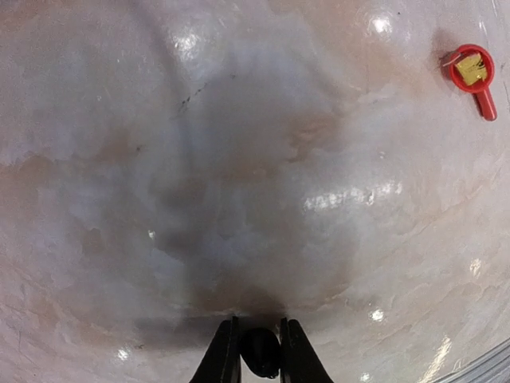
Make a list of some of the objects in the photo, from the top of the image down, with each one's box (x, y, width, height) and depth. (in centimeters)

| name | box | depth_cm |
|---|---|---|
| red measuring scoop | [449, 44, 48, 77] | 6.4 |
| yellow sponge piece | [455, 53, 33, 32] | 6.0 |

